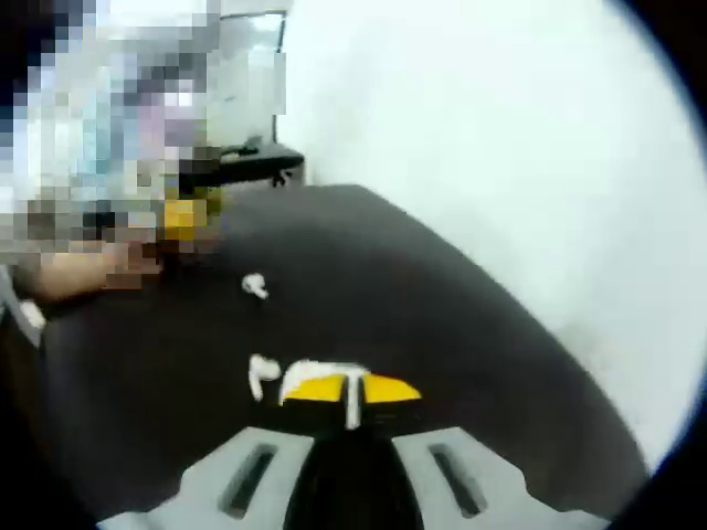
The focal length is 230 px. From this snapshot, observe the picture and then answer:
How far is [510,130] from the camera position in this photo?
218mm

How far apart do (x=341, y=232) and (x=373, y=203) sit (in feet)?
0.544

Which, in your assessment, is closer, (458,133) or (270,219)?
(458,133)

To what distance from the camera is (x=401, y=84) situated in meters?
0.374

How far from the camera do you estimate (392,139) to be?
17.98 inches

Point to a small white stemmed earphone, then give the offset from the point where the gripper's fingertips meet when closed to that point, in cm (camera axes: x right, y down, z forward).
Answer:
[262,372], offset (-7.8, 2.3, 2.1)

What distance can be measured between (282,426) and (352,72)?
78.1cm

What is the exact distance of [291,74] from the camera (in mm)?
1177

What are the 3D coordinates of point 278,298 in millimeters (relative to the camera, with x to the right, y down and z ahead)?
(-75, 33, 226)

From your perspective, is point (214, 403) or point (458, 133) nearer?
point (214, 403)

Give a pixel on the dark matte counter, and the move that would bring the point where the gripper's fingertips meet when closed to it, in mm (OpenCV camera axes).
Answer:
(464, 354), offset (89, 25, 55)

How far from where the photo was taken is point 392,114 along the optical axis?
432 millimetres

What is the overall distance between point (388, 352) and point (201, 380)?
0.510ft

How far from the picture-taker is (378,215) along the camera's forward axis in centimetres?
43.3

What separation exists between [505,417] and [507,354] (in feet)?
0.230

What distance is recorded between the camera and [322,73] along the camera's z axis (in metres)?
0.724

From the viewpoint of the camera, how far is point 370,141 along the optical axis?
53.7cm

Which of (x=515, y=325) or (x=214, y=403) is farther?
(x=515, y=325)

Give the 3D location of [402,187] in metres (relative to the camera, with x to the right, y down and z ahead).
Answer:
(0.104, -0.167, 0.467)

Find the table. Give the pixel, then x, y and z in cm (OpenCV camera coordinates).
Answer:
(442, 330), at (8.5, 6.2, 20.7)
